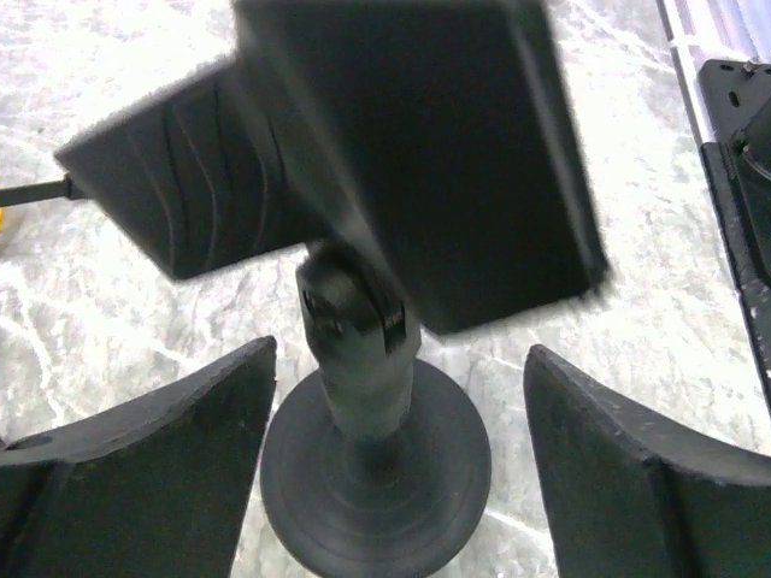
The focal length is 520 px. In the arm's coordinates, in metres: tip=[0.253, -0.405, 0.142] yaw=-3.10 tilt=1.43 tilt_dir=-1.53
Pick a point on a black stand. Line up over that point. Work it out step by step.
Black stand: at (377, 456)
Going straight down, the gripper lands at: (404, 453)
Offset right in the picture ≈ -0.012 m
Offset up in the picture ≈ -0.002 m
Picture right, in the arm's axes = (cos(yaw), sin(yaw)) = (cos(-3.10), sin(-3.10)) = (-0.999, -0.042)
Picture up, in the arm's axes = (-sin(yaw), cos(yaw)) = (0.042, -0.999)
Move = offset right × picture right + offset up × picture up = -0.012 × (-0.999, -0.042) + (-0.002) × (0.042, -0.999) = (0.012, 0.003) m
New position = tip + move = (0.253, -0.405) + (0.012, 0.003) = (0.265, -0.402) m
Length of the move = √(0.012² + 0.003²) = 0.012 m
Lined up before the move (within 0.02 m)? 0.012 < 0.02, so yes
